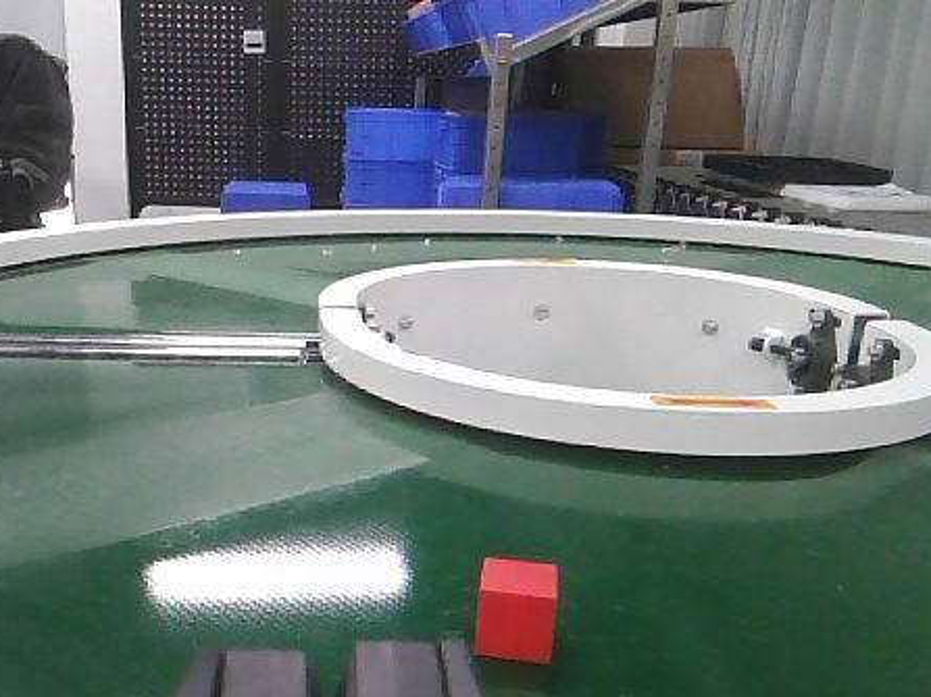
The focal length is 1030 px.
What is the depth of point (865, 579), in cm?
56.4
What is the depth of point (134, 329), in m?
1.082
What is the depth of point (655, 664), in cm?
47.8
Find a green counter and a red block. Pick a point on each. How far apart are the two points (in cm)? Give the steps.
Green counter: pixel (769, 687), depth ~ 46.1 cm
Red block: pixel (517, 610), depth ~ 46.8 cm
Difference in the image plane ~ 11.5 cm
Depth difference = 46.8 - 46.1 = 0.7 cm
Total distance = sqrt(difference in the image plane**2 + depth difference**2) = sqrt(11.5**2 + 0.7**2) = 11.5 cm
